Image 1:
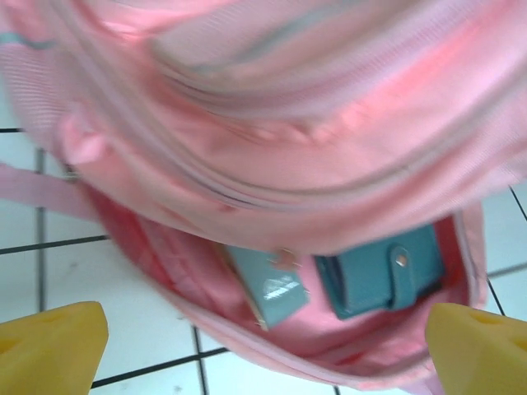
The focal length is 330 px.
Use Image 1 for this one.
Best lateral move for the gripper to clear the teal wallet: left.
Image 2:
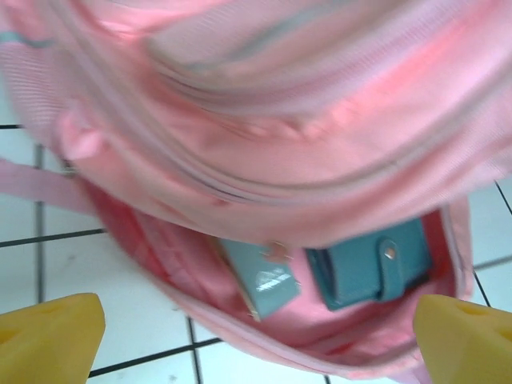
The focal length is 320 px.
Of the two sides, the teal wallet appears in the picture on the right.
